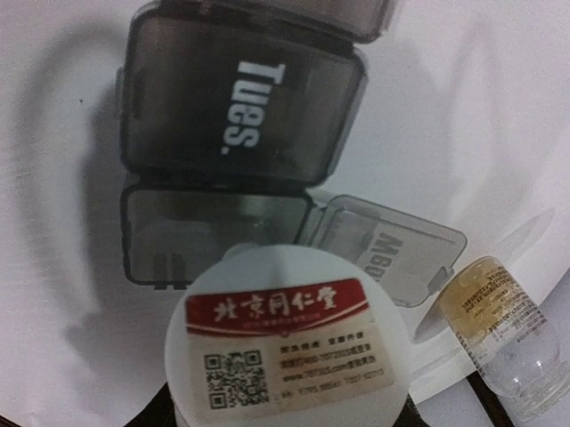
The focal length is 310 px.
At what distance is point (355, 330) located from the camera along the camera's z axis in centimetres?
6.3

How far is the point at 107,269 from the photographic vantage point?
8.3cm

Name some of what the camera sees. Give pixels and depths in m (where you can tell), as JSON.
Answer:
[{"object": "containers", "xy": [240, 107], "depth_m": 0.045}, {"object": "white bottle", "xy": [285, 347], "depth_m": 0.059}, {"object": "small clear vial", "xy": [503, 334]}]

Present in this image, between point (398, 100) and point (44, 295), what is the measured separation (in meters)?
0.129

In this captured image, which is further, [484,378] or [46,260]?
[484,378]

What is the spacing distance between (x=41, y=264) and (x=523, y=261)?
0.296 metres

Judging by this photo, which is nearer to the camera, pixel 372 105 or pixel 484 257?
pixel 372 105

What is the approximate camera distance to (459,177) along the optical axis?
0.335ft

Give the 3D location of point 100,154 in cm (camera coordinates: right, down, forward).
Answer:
(-4.2, -1.4, 6.2)

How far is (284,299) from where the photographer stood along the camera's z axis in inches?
2.53

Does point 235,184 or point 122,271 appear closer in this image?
point 235,184

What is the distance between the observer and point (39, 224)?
6.7 cm

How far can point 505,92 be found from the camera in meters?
0.084

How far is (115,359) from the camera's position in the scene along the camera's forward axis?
11.3 centimetres

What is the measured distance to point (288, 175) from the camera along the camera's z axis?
0.055 metres

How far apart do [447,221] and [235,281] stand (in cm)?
9.7

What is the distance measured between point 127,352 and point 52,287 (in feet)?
0.158

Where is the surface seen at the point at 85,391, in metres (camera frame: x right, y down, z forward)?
(-0.107, 0.099, 0.127)
